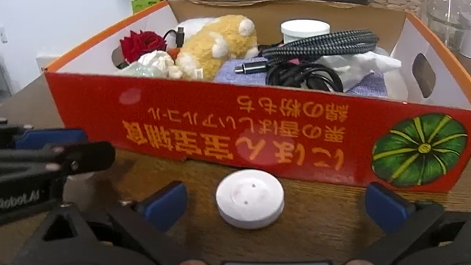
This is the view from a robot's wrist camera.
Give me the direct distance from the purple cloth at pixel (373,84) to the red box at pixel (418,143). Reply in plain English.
They're about 0.067 m apart.
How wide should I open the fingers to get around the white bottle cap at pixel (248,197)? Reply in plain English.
It's about 0.040 m across.
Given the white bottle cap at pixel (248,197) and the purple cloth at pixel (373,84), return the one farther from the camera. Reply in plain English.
The more distant is the purple cloth.
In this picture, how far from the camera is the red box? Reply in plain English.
I'd estimate 0.148 m.
